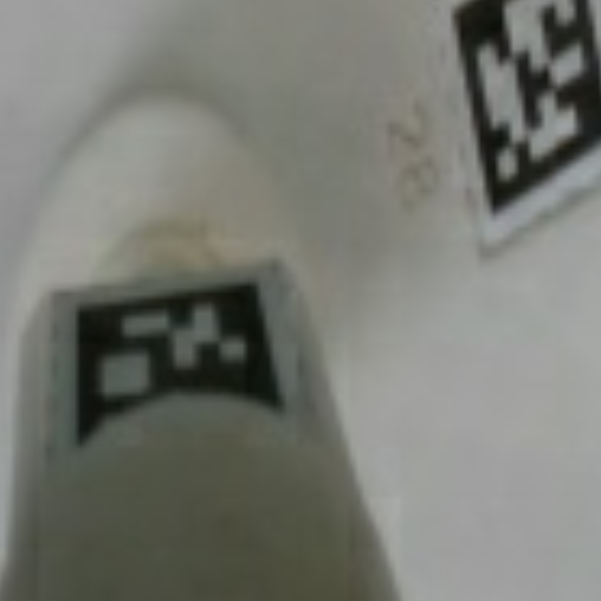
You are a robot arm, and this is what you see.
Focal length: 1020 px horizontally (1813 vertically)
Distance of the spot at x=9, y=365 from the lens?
0.160 m
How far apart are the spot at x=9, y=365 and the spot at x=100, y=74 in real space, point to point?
0.030 m
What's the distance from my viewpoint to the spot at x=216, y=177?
0.160 m
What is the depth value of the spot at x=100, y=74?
0.158 m
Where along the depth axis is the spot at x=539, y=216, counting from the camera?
0.169 m
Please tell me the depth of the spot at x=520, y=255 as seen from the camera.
0.169 m
